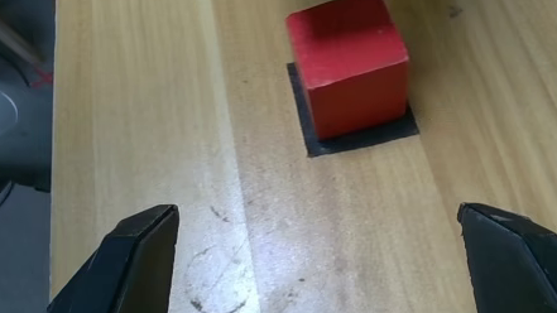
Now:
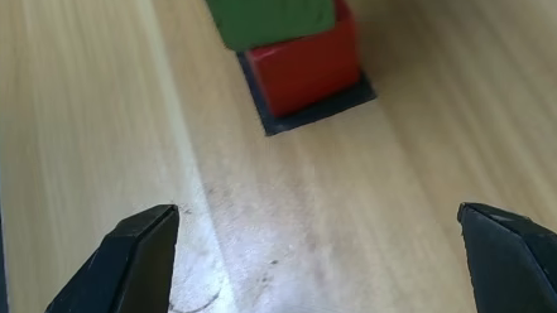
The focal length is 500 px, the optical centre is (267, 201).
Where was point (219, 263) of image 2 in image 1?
[249, 273]
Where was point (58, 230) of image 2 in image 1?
[103, 220]
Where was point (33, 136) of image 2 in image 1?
[89, 127]
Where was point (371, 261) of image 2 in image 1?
[394, 292]
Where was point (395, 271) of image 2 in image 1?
[415, 305]
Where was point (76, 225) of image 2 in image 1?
[120, 218]
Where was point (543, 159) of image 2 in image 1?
out of view
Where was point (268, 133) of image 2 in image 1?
[310, 154]
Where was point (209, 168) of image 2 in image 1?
[250, 180]
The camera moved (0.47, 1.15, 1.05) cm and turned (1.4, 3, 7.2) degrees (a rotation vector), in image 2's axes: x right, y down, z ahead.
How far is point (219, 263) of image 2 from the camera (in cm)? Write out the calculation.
Same point in image 1: (249, 273)
Lens distortion: small
Corrected for the turn = (249, 273) rotated by (-1.4, -3, -7.2) degrees = (233, 289)
Parallax in y = 289 − 263 = 26 px
Pixels from centre = 289 − 201 = 88 px
Depth = (focal length × move down − pixels from centre × move ahead) ÷ parallax = (500 × 1.15 − 88 × 1.05) ÷ 26 = (575 − 92.4) ÷ 26 = 482.6 ÷ 26 = 18.6 cm
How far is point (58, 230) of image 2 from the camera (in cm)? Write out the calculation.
Same point in image 1: (103, 220)
Lens distortion: small
Corrected for the turn = (103, 220) rotated by (-1.4, -3, -7.2) degrees = (78, 255)
Parallax in y = 255 − 230 = 25 px
Pixels from centre = 255 − 201 = 54 px
Depth = (focal length × move down − pixels from centre × move ahead) ÷ parallax = (500 × 1.15 − 54 × 1.05) ÷ 25 = (575 − 56.7) ÷ 25 = 518.3 ÷ 25 = 20.7 cm
